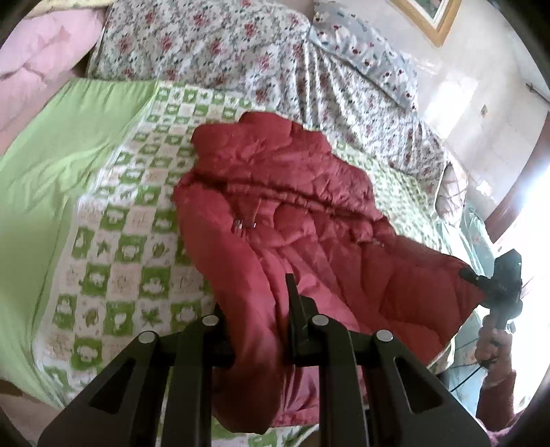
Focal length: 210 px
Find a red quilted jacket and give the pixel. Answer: <292, 206>
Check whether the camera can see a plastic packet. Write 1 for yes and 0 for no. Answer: 0
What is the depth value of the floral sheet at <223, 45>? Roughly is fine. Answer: 41 centimeters.
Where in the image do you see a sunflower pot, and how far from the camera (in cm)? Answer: This image doesn't seem to have a sunflower pot in it.
